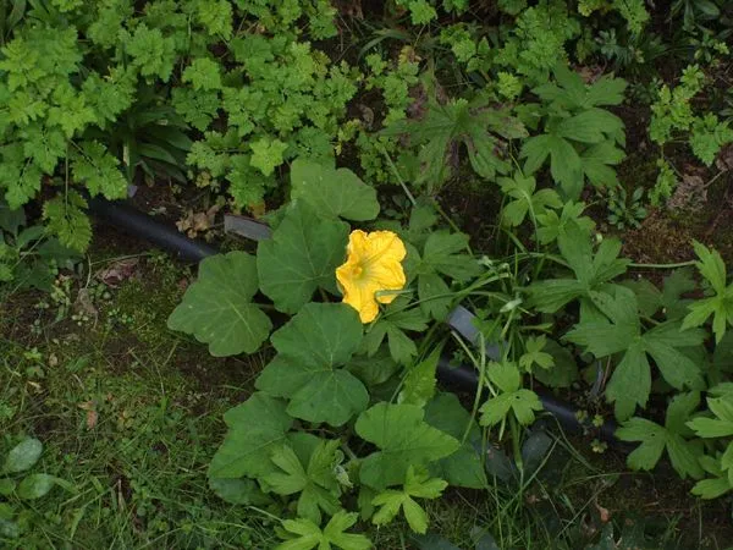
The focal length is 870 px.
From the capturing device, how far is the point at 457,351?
300 centimetres

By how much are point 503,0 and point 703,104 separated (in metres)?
0.91

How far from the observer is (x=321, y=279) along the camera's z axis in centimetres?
285

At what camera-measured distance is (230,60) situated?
10.4 ft

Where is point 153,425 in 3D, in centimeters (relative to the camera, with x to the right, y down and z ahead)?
(-74, 52, 301)

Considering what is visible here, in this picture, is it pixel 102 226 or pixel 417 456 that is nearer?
pixel 417 456

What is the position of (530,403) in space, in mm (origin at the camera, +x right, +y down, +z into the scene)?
(517, 406, 2736)

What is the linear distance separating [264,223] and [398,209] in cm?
50

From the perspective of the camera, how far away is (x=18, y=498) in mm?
2869

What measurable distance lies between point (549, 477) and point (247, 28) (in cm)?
194

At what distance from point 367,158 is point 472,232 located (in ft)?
1.57

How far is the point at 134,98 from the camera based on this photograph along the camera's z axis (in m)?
3.02

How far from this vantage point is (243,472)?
2.76 m

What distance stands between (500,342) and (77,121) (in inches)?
60.2

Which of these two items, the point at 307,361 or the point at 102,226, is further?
the point at 102,226

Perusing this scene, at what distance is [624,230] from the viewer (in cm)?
327

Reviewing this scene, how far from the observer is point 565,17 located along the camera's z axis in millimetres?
3201

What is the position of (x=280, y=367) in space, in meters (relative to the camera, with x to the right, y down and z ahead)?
(-0.27, 0.29, 2.77)

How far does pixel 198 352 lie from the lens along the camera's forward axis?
3.11 metres

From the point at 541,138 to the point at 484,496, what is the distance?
126 centimetres
